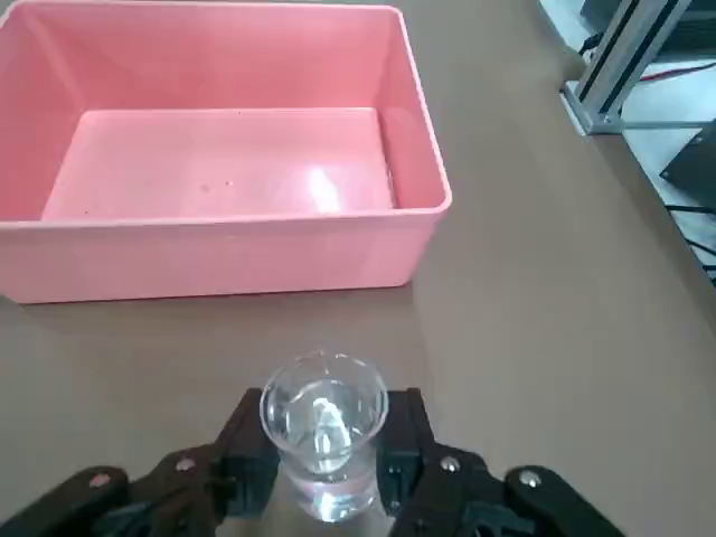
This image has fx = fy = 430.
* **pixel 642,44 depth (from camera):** 0.414 metres
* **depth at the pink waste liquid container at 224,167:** 0.402 metres
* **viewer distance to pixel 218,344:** 0.312 metres
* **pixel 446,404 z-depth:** 0.299 metres
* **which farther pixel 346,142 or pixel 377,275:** pixel 346,142
